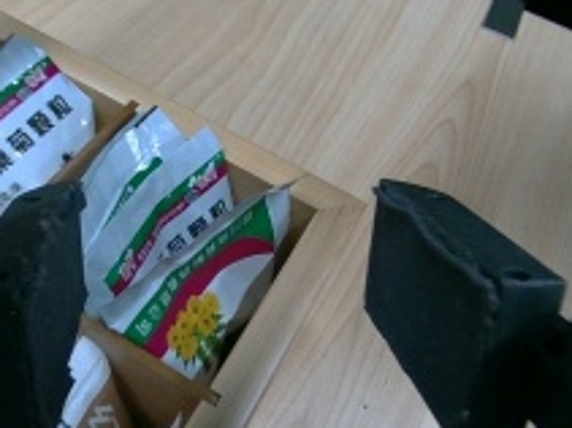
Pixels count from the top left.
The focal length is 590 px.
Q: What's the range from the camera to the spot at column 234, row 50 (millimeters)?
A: 334 millimeters or so.
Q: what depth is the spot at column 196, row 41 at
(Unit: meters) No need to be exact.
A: About 0.33 meters.
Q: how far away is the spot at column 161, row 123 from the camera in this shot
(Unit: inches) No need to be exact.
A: Approximately 7 inches.
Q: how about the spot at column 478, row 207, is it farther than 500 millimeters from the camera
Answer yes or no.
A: no
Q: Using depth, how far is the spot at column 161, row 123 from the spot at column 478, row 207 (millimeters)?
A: The distance is about 186 millimeters.
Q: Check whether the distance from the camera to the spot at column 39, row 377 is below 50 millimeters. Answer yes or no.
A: no
